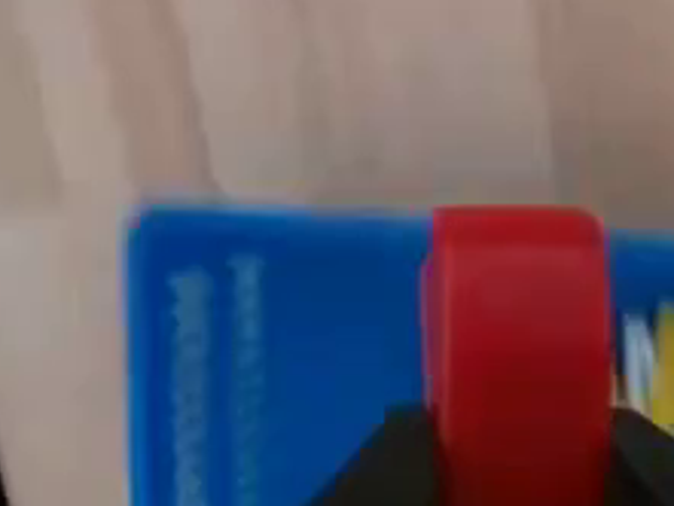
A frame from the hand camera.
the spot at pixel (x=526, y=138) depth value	247 millimetres
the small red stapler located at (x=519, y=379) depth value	94 millimetres
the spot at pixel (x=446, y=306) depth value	96 millimetres
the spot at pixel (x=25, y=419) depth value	309 millimetres
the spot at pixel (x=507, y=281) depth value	95 millimetres
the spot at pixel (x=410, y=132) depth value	257 millimetres
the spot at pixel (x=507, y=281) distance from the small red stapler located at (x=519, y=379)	10 millimetres
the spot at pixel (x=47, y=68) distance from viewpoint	288 millimetres
